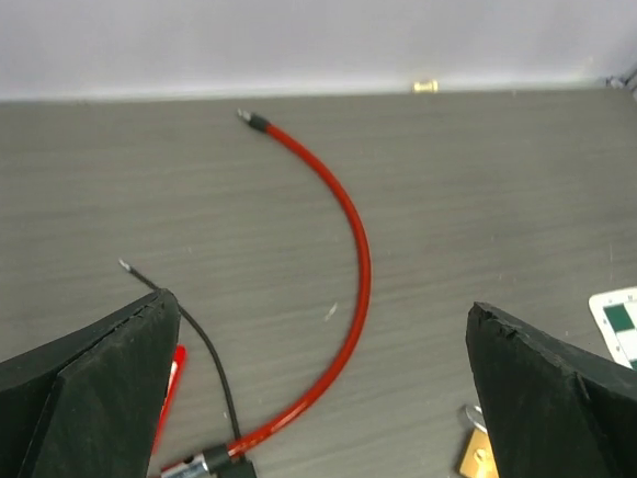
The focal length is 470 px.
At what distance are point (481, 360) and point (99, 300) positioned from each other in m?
0.465

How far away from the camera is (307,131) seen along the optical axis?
26.30 inches

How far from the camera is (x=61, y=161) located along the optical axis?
1.876ft

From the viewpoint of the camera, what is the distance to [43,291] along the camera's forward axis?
0.497m

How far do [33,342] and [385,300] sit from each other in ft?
1.234

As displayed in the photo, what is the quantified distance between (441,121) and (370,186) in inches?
7.34

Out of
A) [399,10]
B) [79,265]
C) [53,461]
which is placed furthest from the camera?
[399,10]

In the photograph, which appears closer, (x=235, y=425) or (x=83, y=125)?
(x=235, y=425)

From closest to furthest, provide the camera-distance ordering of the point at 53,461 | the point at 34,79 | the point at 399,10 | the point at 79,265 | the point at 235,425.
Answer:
the point at 53,461, the point at 235,425, the point at 79,265, the point at 34,79, the point at 399,10

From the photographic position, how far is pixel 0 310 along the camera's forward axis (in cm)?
48.0

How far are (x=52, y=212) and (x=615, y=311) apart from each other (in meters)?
0.722

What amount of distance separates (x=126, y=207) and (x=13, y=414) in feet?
1.721

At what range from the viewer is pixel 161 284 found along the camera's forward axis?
0.524m

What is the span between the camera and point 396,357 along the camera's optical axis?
536 mm

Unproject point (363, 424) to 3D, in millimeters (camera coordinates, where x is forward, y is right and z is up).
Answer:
(495, 48, -197)

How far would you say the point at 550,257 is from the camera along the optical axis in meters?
0.650

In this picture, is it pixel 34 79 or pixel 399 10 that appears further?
pixel 399 10

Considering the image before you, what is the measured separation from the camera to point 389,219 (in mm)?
625

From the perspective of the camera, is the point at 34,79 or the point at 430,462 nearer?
the point at 430,462

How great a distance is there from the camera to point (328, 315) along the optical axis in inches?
21.47

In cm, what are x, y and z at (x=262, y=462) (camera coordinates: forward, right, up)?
(46.0, -5.5, -21.9)

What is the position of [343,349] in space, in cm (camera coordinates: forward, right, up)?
(52.1, 2.8, -12.2)

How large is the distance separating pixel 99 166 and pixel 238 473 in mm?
386
